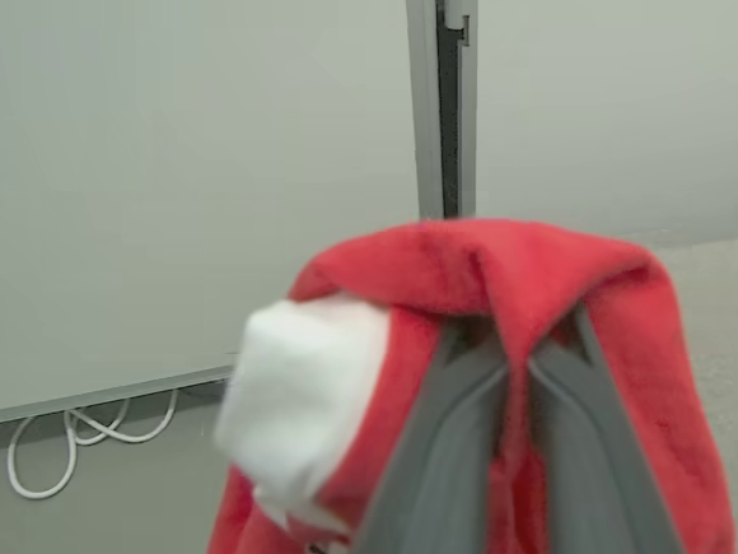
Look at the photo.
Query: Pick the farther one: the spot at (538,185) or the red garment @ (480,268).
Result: spot at (538,185)
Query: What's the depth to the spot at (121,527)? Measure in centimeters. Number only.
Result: 79.9
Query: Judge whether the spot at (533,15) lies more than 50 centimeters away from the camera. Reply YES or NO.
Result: YES
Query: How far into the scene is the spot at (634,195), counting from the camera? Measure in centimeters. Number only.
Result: 80.1
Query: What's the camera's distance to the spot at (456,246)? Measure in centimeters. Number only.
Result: 8.3
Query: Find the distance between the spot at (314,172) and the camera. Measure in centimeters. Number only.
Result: 73.5
